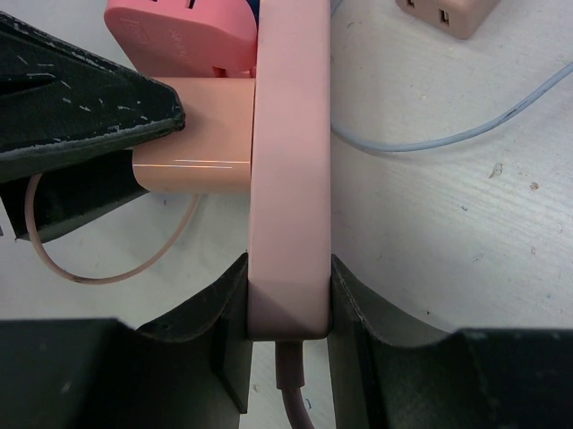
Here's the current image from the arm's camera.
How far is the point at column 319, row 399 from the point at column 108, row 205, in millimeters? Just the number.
134
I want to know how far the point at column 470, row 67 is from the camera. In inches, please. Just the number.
6.0
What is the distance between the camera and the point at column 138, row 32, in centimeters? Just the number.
12.6
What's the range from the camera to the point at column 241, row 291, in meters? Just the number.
0.109
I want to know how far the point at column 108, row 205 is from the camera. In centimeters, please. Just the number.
14.4
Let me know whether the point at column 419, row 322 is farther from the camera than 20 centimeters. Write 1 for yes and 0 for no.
0
